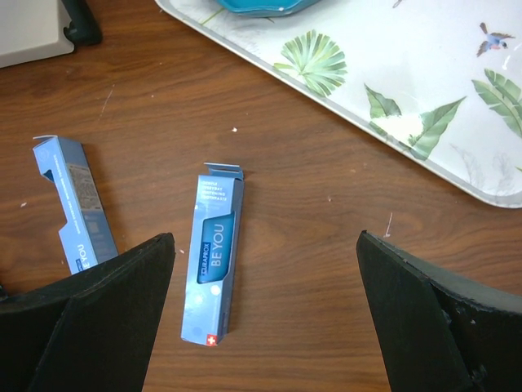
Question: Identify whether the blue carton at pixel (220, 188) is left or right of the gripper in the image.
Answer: Left

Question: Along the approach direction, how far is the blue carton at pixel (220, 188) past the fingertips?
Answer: Roughly 0.120 metres

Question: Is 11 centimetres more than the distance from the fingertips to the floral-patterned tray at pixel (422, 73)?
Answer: No

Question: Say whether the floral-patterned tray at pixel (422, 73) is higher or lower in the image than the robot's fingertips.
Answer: Higher

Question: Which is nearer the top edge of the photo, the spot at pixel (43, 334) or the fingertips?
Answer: The fingertips

